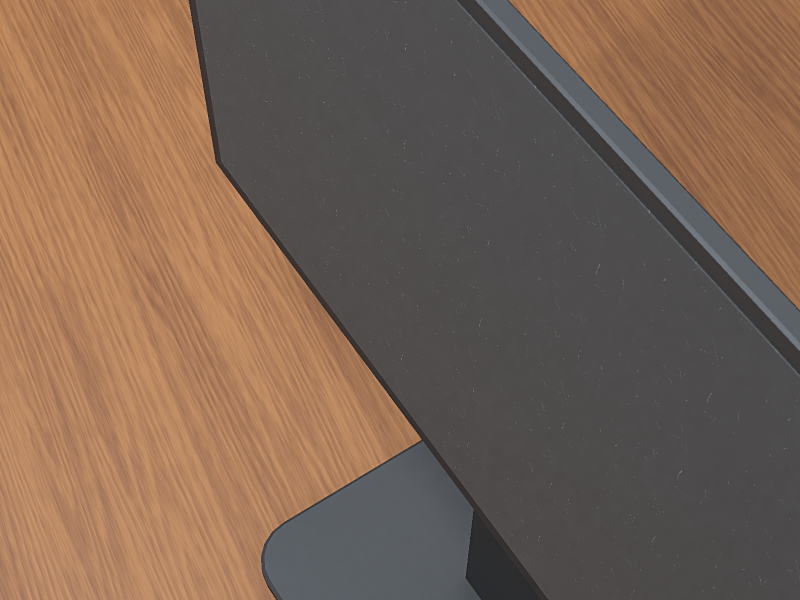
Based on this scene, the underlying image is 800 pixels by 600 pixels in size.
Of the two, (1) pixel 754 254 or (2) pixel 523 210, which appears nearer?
(2) pixel 523 210

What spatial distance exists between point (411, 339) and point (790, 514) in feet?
0.828

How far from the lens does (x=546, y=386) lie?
526mm

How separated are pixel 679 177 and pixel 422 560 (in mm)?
314

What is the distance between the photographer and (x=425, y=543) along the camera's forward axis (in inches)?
31.81

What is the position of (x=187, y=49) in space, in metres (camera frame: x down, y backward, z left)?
(-0.170, -1.006, 0.145)

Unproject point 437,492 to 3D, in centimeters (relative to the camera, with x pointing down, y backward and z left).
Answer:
(10.7, -82.4, -2.1)

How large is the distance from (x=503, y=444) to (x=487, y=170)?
0.158 m

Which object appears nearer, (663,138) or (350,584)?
(350,584)

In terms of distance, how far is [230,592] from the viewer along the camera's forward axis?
0.803m

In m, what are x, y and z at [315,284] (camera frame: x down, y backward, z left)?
(-0.008, -0.731, 0.042)

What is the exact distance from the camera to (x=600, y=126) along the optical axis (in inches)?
15.80

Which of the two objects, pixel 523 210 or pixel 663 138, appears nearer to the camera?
pixel 523 210

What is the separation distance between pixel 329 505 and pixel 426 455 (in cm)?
6.2

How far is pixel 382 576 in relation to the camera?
798mm

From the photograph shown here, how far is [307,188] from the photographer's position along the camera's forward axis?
662 mm

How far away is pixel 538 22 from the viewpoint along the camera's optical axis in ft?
3.348

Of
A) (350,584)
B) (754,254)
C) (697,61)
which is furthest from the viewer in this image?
(697,61)

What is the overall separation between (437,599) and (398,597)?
0.021m

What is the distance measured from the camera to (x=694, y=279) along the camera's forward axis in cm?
39.4

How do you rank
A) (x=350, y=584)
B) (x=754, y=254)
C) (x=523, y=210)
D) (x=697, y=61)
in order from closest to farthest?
(x=523, y=210) < (x=350, y=584) < (x=754, y=254) < (x=697, y=61)

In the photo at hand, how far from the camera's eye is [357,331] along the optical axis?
70.6cm

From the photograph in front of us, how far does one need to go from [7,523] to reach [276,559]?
0.505 ft
